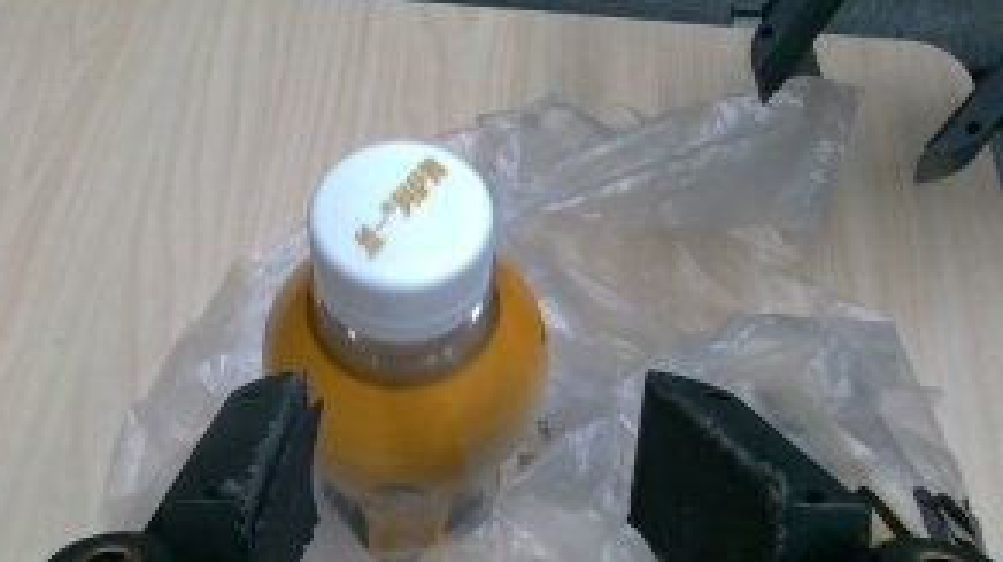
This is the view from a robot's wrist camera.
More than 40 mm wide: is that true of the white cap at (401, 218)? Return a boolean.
False
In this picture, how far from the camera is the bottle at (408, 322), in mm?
118 mm.
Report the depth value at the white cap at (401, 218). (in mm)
115 mm.
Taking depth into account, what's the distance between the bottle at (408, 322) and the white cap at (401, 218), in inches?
0.6 in.
